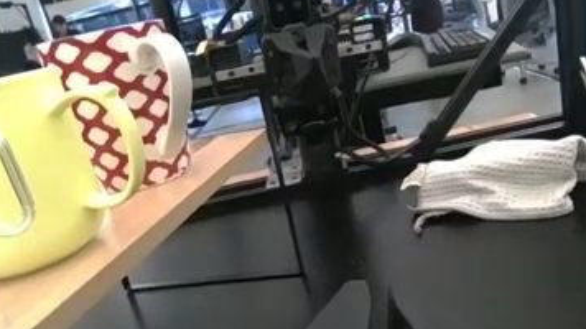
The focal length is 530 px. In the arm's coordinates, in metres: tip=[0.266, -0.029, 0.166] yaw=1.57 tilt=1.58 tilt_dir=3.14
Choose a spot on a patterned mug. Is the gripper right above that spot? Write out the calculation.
Patterned mug: at (130, 56)
Going straight down, the gripper lands: below the image
Gap right in the image ≈ -0.127 m
Gap up in the image ≈ 0.256 m
Image right, in the arm's axes = (cos(yaw), sin(yaw)) = (cos(1.57), sin(1.57)) = (0.001, 1.000)
Image up, in the arm's axes = (-sin(yaw), cos(yaw)) = (-1.000, 0.001)
Move = gap right × image right + gap up × image up = -0.127 × (0.001, 1.000) + 0.256 × (-1.000, 0.001) = (-0.256, -0.127) m
Goal = tip + move = (0.266, -0.029) + (-0.256, -0.127) = (0.010, -0.156) m
Distance to move = √((-0.256)² + (-0.127)²) = 0.286 m
Lined up (within 0.02 m)? 0.286 ≥ 0.02, so no
